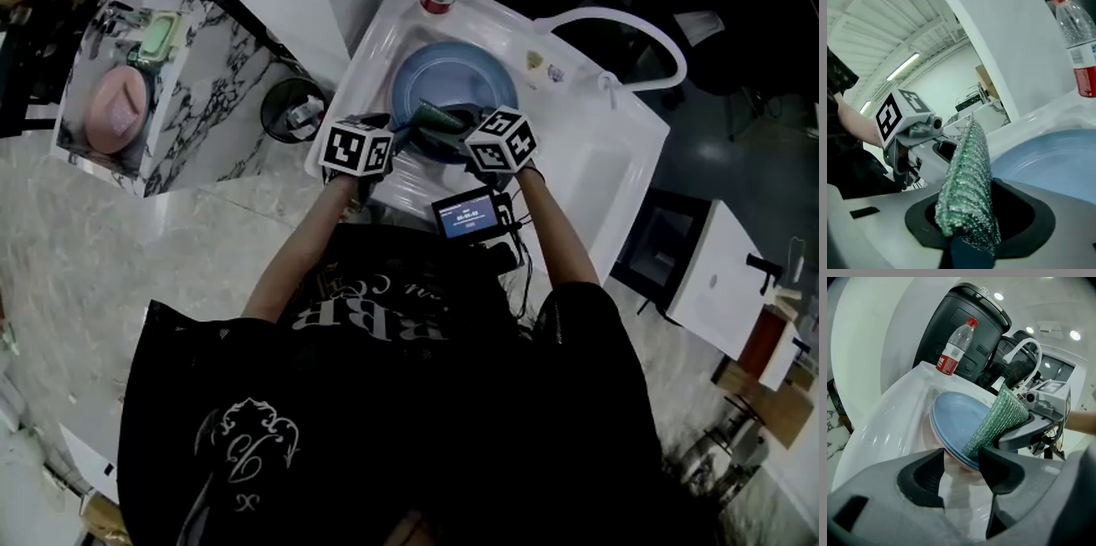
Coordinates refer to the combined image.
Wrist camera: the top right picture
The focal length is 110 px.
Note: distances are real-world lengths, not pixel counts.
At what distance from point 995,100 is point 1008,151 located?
0.475 meters

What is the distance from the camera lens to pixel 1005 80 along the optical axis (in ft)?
0.796

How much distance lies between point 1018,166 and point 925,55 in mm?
4317

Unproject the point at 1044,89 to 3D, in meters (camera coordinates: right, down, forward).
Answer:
(0.231, -0.128, 0.230)

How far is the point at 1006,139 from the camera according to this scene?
218 mm

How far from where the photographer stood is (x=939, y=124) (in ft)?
0.643

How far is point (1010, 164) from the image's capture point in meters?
0.161

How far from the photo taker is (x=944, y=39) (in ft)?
8.978

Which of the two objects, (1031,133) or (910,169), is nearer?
(910,169)

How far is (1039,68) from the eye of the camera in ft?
0.688

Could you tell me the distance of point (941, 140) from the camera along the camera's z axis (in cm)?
19.4

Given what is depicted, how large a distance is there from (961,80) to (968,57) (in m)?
0.832

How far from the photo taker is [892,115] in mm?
138

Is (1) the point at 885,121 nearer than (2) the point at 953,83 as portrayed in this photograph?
Yes

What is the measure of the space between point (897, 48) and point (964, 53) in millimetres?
2103

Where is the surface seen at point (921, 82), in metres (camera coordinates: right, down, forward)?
(-1.598, -1.964, 3.795)

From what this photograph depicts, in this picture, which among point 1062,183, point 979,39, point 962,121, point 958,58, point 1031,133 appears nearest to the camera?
point 1062,183

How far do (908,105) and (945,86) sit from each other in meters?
3.997

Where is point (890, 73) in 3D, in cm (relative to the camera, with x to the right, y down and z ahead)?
(-218.0, -172.7, 267.1)

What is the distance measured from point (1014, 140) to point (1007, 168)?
0.069 m

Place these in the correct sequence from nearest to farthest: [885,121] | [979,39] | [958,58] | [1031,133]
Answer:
[885,121] → [1031,133] → [979,39] → [958,58]

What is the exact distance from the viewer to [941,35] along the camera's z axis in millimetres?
2470

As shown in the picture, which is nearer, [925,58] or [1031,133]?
[1031,133]
